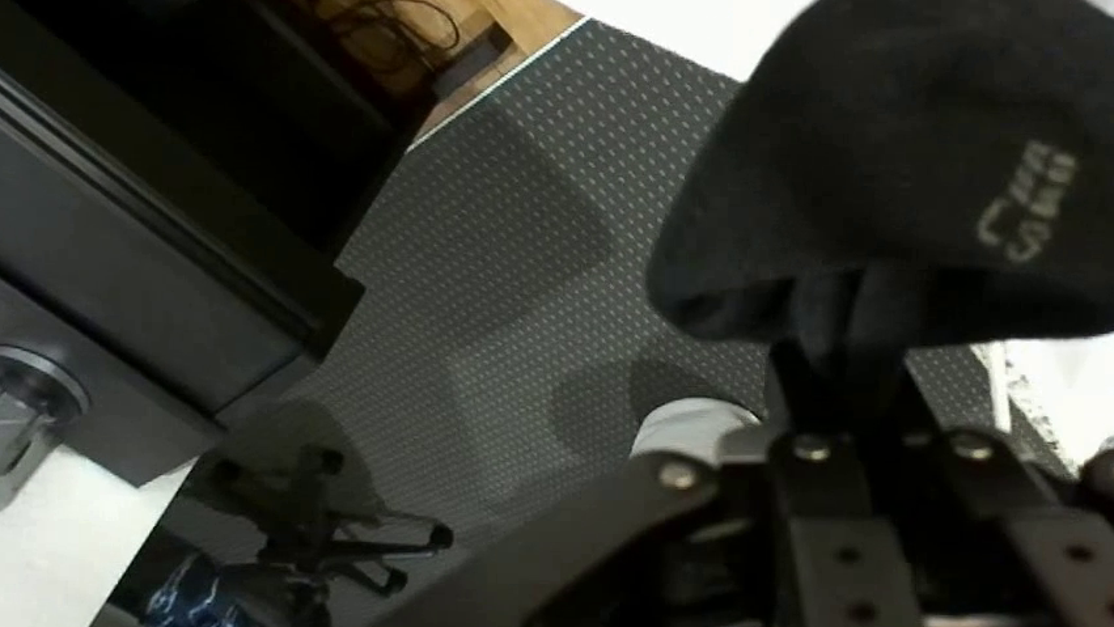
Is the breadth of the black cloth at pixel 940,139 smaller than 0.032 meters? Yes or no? no
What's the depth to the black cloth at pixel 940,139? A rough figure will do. 0.13 meters
